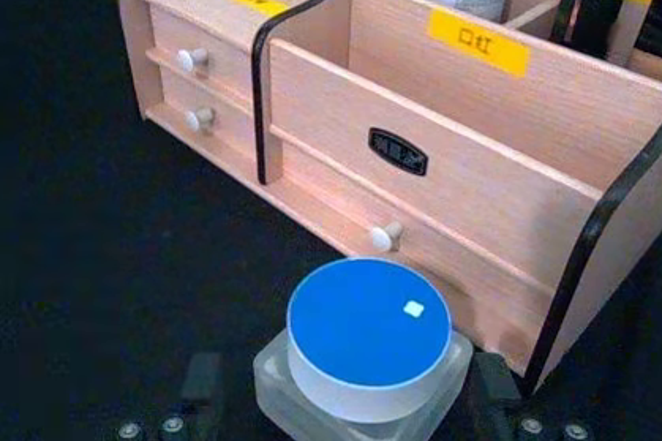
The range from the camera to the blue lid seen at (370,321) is 20 cm.
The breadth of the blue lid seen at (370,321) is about 5 cm.
